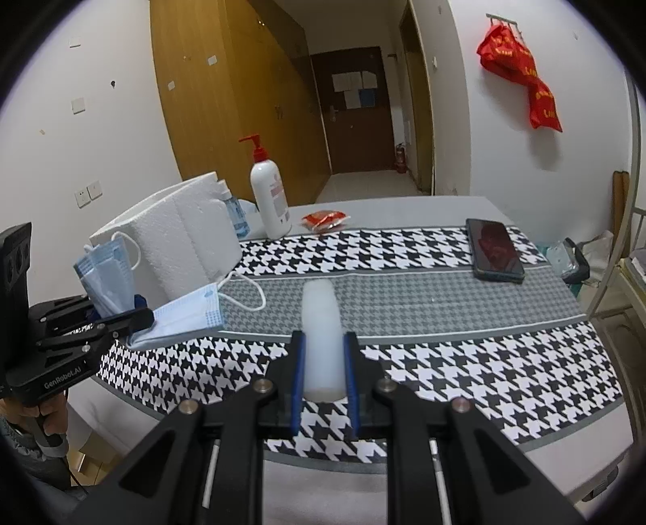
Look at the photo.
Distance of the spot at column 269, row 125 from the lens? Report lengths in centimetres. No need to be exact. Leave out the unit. 160
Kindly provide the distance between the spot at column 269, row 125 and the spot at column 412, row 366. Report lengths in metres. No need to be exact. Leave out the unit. 1.92
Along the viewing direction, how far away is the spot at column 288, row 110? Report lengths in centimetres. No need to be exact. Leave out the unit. 196
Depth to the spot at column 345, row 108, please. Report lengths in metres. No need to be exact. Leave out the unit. 3.11
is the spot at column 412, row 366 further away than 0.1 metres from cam Yes
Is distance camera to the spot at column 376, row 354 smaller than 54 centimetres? Yes
